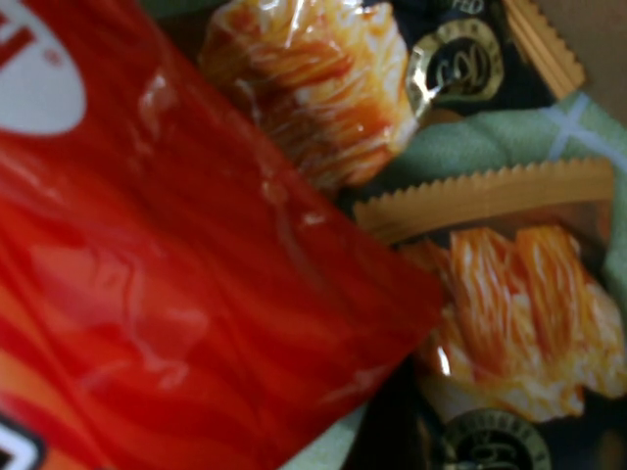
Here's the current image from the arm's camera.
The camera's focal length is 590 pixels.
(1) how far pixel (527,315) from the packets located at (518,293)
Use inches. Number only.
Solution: 0.2
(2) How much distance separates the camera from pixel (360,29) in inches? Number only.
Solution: 4.3
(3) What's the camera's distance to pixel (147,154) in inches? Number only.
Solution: 2.8
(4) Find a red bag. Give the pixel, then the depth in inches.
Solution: (147,274), 2.6 in
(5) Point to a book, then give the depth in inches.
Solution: Not in the image.
